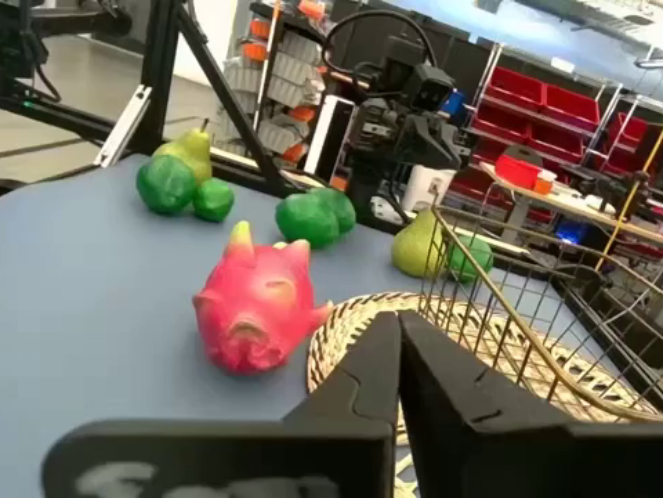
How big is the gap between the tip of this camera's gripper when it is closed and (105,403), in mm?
238

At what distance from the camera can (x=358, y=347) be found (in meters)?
0.082

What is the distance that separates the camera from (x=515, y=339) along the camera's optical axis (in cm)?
50.8

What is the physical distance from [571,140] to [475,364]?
4131 mm

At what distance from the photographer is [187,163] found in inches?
22.34

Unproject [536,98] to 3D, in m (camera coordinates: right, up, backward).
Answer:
(1.660, 1.213, -3.540)

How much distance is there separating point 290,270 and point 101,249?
0.217 meters

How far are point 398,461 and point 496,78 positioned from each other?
3.816 meters

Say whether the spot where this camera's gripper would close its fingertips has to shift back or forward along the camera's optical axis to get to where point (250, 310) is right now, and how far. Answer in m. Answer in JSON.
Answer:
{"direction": "forward", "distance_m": 0.187}

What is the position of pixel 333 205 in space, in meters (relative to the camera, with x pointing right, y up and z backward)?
(0.003, 0.058, -0.594)

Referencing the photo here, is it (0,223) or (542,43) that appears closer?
(0,223)

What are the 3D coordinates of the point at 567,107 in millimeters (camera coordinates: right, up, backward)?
(1912, 1150, -3539)

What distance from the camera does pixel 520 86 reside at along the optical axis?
353.5cm

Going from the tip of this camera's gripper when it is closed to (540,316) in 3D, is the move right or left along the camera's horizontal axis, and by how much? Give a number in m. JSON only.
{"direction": "right", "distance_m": 0.273}

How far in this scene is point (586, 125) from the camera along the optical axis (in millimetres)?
3542

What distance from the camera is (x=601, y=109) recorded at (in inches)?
141.32

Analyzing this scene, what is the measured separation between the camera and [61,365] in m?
0.292

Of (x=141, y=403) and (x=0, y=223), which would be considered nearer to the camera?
(x=141, y=403)

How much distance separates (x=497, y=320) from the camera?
54.5 centimetres

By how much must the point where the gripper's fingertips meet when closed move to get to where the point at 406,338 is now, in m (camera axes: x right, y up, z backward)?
(-0.001, 0.001, 0.022)

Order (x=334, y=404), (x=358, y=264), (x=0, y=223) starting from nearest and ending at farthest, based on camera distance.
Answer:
(x=334, y=404) < (x=0, y=223) < (x=358, y=264)

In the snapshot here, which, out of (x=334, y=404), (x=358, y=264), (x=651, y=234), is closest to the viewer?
(x=334, y=404)

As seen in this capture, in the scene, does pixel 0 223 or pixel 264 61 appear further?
pixel 264 61

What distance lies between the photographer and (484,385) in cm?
6.6

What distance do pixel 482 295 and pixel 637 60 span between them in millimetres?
4543

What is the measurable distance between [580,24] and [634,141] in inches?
48.63

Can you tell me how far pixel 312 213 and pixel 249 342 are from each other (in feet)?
0.950
